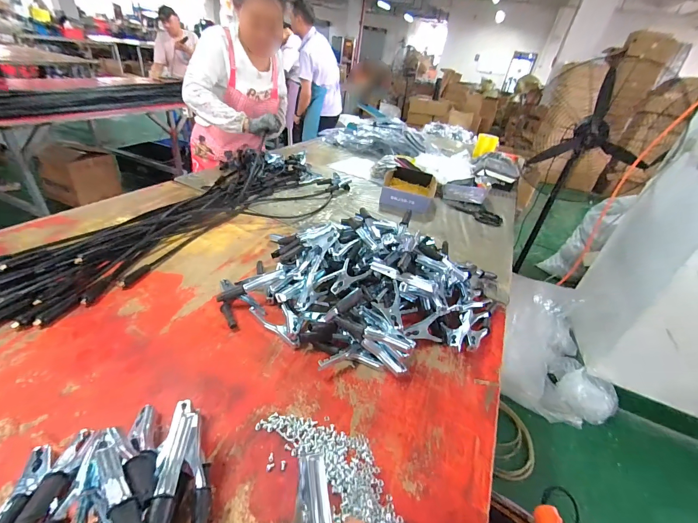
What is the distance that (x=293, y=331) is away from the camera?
590 mm

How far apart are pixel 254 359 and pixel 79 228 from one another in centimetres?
72.1

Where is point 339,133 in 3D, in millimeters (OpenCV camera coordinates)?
(-63, -837, 2027)

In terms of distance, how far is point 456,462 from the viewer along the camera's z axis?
0.472 metres

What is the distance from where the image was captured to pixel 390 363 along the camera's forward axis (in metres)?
0.568

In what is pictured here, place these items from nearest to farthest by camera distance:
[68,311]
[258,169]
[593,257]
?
[68,311] → [258,169] → [593,257]

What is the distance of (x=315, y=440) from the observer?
468 millimetres

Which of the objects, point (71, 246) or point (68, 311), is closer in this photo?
point (68, 311)

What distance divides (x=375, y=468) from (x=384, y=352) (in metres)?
0.185

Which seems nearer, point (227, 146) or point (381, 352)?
point (381, 352)

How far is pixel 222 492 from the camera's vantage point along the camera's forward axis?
406mm

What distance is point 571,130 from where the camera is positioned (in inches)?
68.29

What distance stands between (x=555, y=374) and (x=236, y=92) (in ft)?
6.540

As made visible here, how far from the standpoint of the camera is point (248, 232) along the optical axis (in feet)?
3.144

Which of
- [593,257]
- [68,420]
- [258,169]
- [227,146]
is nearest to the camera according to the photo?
[68,420]

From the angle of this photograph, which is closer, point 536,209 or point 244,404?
point 244,404

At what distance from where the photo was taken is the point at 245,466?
1.422 feet

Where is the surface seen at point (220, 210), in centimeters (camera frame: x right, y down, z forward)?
(-42.3, -16.9, 102.3)

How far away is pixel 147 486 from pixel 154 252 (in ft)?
1.956

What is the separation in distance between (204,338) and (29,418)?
253mm

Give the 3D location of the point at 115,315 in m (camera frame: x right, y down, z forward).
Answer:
(-0.470, 0.109, 0.626)

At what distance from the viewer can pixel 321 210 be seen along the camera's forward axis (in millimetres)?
1168

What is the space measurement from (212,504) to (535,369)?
4.922 feet
